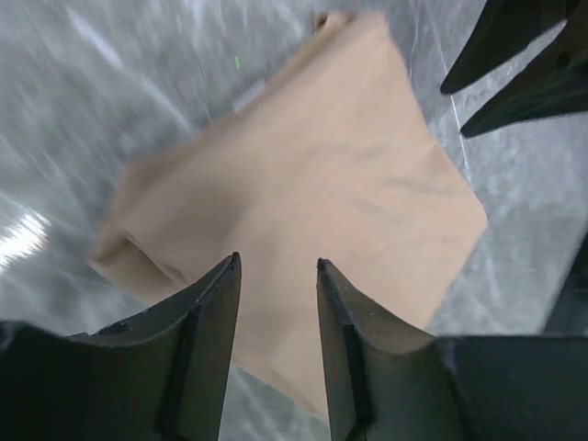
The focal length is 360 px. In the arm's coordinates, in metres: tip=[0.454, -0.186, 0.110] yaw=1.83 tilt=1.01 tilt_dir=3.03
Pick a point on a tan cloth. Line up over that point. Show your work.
Tan cloth: pixel (329, 169)
Where the gripper would land: (213, 253)
Gap right in the image ≈ 0.066 m
Gap up in the image ≈ 0.055 m
Image right, in the arm's axes = (cos(yaw), sin(yaw)) = (cos(1.83), sin(1.83)) = (-0.256, 0.967)
Image up, in the arm's axes = (-sin(yaw), cos(yaw)) = (-0.967, -0.256)
Move = gap right * image right + gap up * image up = 0.066 * (-0.256, 0.967) + 0.055 * (-0.967, -0.256) = (-0.070, 0.050) m
Target = tip + move = (0.454, -0.186) + (-0.070, 0.050) = (0.384, -0.136) m
Distance to move = sqrt((-0.070)^2 + 0.050^2) = 0.086 m
Already lined up (within 0.02 m)? 0.086 >= 0.02, so no
